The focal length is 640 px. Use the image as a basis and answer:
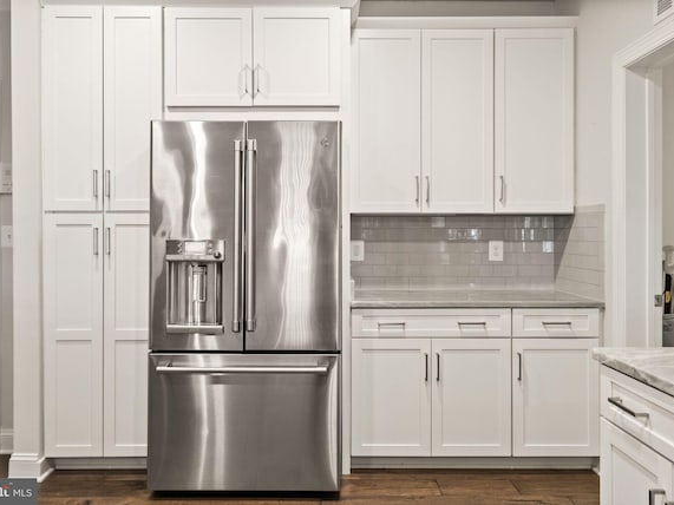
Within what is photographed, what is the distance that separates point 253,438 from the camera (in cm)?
301

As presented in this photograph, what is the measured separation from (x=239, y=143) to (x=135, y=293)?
0.95 meters

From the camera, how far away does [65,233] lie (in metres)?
3.25

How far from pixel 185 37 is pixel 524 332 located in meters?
2.32

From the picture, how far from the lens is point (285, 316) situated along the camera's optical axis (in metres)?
3.03

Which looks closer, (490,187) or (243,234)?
(243,234)

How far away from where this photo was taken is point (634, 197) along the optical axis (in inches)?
121

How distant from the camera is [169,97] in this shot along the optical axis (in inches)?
128

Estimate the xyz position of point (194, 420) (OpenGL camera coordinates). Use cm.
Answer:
(-67, -79, -301)

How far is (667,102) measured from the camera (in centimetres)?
382

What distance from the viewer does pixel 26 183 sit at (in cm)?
325

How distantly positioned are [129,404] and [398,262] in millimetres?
1744

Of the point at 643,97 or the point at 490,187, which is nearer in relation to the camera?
the point at 643,97

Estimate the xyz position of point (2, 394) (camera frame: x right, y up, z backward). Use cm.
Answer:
(-198, -84, -378)

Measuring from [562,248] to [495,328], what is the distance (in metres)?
0.83

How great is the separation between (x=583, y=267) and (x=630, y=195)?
0.59 m

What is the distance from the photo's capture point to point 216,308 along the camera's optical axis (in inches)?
119

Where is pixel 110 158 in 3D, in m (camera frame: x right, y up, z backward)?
(-1.16, 0.48, -3.25)

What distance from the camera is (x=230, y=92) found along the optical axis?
3268 mm

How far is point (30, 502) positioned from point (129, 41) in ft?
7.43
